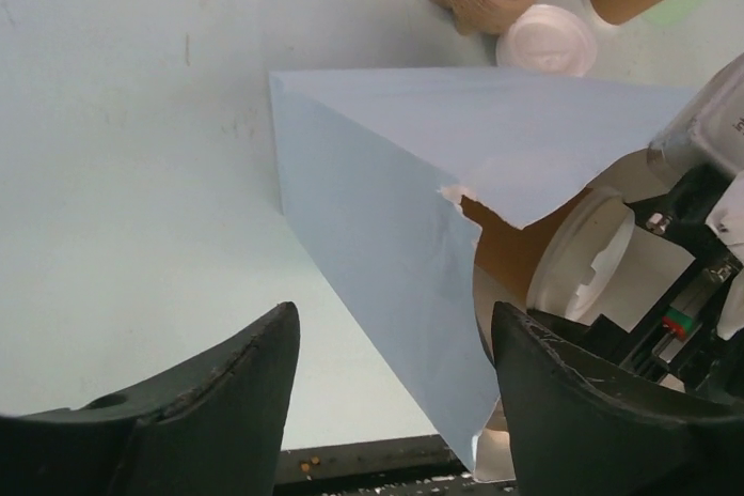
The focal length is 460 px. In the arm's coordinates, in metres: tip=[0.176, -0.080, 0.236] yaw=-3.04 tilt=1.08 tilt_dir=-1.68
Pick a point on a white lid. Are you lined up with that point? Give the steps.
White lid: pixel (549, 43)
Going straight down, the gripper lands at: (289, 325)
Offset right in the image ≈ 0.248 m
Offset up in the image ≈ 0.287 m
Image right, in the arm's axes = (cos(yaw), sin(yaw)) = (cos(-3.04), sin(-3.04)) = (-0.995, -0.101)
Image up, in the arm's axes = (-sin(yaw), cos(yaw)) = (0.101, -0.995)
Move = offset right * image right + offset up * image up = 0.248 * (-0.995, -0.101) + 0.287 * (0.101, -0.995) = (-0.218, -0.311) m
New position = tip + move = (0.176, -0.080) + (-0.218, -0.311) = (-0.042, -0.391) m
Length of the move = sqrt((-0.218)^2 + (-0.311)^2) = 0.380 m
Lined up (within 0.02 m)? 0.380 >= 0.02, so no
